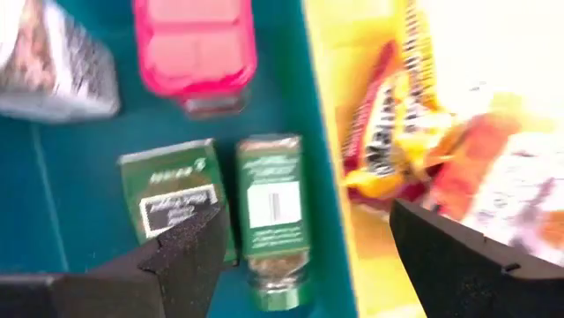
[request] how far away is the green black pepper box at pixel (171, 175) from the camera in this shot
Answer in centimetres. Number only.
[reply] 17.3
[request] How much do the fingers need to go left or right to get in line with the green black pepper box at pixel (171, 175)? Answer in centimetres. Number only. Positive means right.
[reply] -7.9
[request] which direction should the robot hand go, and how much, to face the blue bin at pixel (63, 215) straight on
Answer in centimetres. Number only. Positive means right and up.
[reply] -16.6, -4.8
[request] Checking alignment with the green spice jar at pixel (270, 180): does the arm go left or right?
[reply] left
